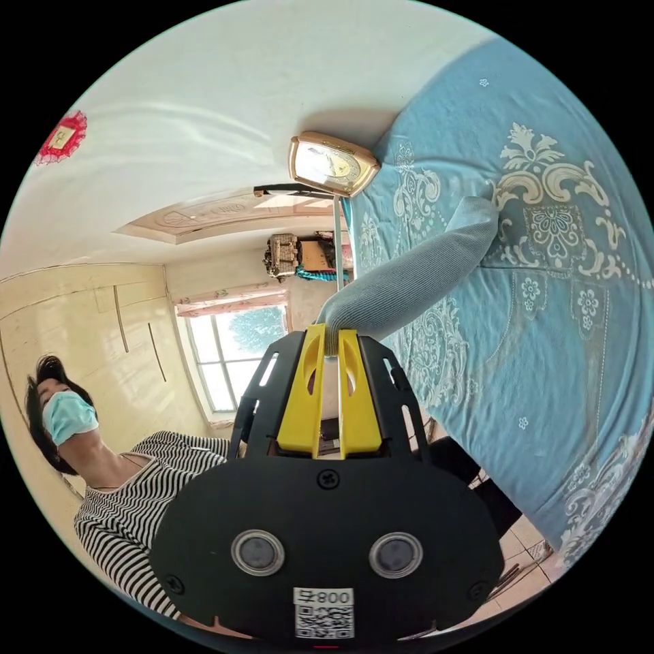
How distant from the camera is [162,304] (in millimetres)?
3557

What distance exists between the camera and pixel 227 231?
98.43 inches

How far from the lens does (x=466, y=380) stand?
0.54 metres

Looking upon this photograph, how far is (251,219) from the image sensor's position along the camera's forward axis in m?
2.44

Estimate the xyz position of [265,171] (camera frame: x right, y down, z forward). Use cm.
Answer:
(-48.2, -119.3, 106.2)

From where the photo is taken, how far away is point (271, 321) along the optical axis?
4.65 metres

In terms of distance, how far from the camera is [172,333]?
3.92 m

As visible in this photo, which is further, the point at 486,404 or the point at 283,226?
the point at 283,226

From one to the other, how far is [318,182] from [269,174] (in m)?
0.39

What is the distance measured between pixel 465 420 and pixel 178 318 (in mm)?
5668

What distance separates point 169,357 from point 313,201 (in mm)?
4704

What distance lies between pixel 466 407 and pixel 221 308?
481.4 centimetres

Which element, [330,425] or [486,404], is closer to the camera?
[486,404]

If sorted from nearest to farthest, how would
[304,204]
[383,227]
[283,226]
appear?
1. [383,227]
2. [304,204]
3. [283,226]

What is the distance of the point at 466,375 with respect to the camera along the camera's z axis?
1.753ft

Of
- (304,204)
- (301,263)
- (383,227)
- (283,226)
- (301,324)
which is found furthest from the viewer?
(301,324)

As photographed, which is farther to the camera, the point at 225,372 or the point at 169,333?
the point at 225,372

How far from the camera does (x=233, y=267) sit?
3.89m

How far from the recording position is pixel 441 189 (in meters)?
0.47

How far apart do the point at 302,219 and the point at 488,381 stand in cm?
311.1

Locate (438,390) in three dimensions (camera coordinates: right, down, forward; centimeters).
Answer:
(43.8, 23.5, 67.7)

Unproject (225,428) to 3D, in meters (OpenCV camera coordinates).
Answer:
(-3.237, 2.955, 4.944)

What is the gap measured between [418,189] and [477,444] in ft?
3.12
